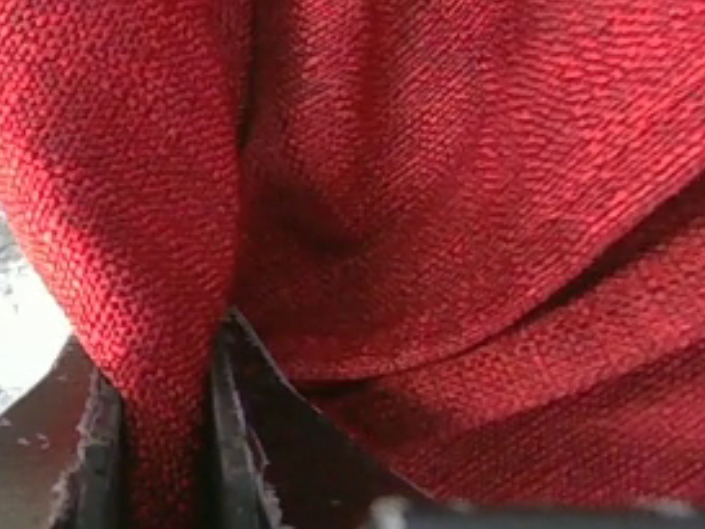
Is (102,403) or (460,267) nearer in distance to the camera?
(102,403)

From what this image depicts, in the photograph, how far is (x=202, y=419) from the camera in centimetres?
11.4

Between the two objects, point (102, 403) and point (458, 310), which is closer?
point (102, 403)

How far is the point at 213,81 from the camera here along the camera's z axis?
0.365 ft

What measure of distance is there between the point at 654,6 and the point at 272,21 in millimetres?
42

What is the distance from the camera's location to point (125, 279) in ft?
0.35

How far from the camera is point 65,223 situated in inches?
4.05

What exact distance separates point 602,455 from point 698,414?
1.1 centimetres

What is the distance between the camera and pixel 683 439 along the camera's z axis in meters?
0.11

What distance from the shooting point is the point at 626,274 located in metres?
0.11

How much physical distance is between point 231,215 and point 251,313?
2.0 centimetres

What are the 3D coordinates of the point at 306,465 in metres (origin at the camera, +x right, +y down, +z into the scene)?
(-0.004, 0.017, 0.087)

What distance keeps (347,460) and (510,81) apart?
0.05 m

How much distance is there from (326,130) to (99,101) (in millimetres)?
31

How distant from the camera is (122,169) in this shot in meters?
0.10

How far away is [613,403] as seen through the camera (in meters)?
0.12

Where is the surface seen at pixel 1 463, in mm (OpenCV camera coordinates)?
(-30, 17, 83)

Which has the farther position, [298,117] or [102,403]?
[298,117]

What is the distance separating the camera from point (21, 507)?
7.4cm

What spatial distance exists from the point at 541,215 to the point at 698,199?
1.6 centimetres

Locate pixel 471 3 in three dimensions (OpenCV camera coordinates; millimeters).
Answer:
(13, -30, 118)
